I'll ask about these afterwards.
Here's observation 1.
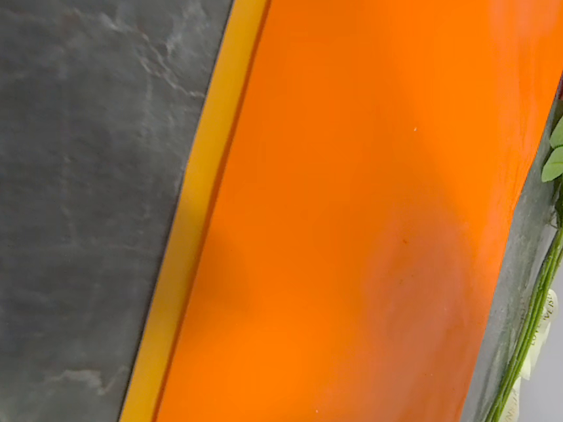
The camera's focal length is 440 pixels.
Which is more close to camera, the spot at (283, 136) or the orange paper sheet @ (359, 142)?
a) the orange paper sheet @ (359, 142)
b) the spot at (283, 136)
b
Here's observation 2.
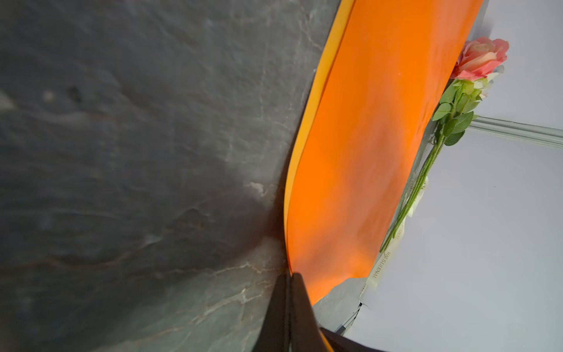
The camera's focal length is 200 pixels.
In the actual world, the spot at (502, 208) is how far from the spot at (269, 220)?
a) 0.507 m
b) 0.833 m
b
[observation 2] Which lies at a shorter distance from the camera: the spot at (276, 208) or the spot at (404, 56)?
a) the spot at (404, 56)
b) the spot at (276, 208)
b
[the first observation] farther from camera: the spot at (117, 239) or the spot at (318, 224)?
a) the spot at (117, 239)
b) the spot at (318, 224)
b
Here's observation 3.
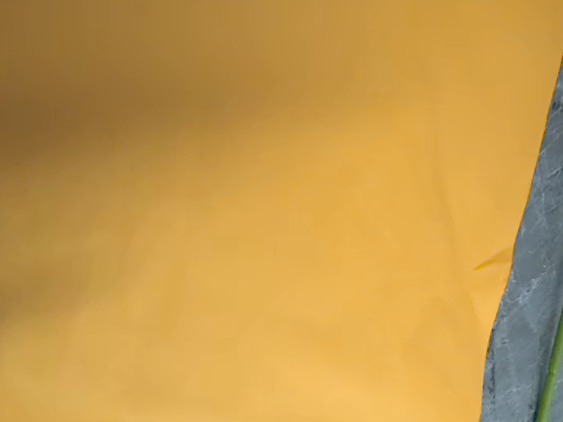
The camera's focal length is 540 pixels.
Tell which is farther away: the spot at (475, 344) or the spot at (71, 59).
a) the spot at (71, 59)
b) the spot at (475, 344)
b
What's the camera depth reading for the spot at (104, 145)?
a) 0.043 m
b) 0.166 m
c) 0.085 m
b
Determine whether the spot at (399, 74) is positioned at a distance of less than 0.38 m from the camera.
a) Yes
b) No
a
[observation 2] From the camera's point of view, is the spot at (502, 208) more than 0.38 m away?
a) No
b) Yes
b
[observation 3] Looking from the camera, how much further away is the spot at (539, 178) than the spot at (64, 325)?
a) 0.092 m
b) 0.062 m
a
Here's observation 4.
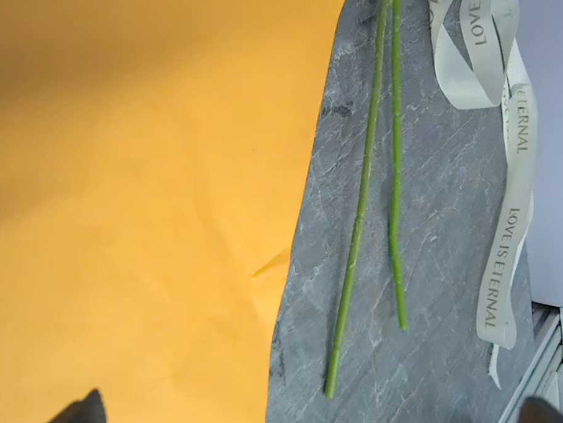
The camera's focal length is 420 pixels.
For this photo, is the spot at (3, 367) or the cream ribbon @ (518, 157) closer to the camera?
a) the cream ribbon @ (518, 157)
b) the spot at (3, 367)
b
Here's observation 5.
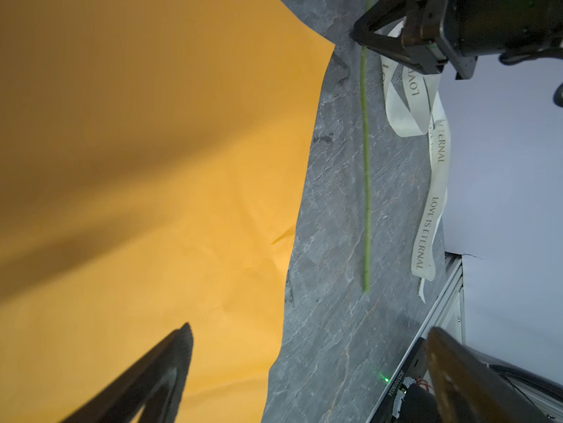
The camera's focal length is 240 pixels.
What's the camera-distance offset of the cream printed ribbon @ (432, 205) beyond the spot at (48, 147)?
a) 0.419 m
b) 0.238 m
b
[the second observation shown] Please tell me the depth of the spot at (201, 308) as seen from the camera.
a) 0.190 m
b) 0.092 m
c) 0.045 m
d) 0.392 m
b
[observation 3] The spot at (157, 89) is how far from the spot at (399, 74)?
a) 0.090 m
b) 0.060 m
a
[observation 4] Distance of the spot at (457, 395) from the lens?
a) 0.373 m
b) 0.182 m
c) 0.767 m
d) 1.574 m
a
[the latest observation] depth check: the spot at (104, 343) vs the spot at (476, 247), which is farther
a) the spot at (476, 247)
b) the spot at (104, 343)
a
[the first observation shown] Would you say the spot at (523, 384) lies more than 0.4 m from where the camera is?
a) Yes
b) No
a
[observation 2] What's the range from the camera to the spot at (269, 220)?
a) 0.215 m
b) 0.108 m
b
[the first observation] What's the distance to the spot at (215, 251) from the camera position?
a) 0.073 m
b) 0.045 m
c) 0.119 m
c
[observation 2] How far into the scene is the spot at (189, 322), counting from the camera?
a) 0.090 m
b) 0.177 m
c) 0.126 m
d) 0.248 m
a
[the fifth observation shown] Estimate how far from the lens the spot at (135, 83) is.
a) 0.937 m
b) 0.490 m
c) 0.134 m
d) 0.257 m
c
